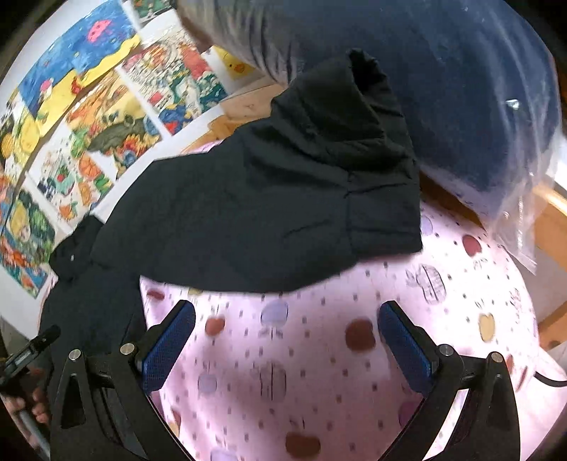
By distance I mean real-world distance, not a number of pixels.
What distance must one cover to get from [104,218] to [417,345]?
88.0 centimetres

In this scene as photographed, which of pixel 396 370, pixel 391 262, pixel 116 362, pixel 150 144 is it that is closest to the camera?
pixel 116 362

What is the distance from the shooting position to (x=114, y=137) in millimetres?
489

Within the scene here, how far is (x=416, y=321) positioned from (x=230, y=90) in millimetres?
800

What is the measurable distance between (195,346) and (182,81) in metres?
0.755

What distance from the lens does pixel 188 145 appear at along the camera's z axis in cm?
64.0

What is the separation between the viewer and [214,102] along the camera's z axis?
1.992 feet

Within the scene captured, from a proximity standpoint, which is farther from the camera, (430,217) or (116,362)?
(430,217)

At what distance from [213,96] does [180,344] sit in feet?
2.490

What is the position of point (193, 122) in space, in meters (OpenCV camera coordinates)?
(-0.308, -0.392, 0.609)

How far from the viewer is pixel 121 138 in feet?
1.658

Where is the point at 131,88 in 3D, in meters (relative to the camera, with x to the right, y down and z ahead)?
(-0.491, -0.482, 0.438)

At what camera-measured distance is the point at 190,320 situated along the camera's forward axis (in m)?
0.102

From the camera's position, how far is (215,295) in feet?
0.518

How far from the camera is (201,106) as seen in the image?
592mm

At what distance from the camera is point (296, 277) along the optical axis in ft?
0.443

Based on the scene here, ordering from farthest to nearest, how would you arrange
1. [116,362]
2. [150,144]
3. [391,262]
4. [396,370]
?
[150,144]
[391,262]
[396,370]
[116,362]

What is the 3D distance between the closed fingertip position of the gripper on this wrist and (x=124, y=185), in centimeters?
74.8

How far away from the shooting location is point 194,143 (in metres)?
0.638

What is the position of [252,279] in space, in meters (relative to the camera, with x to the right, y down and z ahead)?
(-0.022, 0.026, 0.145)

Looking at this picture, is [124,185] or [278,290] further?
[124,185]

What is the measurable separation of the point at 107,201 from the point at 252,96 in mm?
595

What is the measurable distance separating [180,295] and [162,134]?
0.646 m

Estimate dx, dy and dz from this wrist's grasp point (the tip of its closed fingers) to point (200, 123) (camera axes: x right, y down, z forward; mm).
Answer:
(-287, -427, 494)

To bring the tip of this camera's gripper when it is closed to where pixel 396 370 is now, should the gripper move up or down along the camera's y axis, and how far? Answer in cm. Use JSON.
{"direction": "down", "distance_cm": 2.7}

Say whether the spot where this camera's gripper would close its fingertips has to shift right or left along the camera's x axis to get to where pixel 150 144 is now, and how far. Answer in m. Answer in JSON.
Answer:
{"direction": "left", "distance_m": 0.447}

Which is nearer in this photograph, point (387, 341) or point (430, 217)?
point (387, 341)
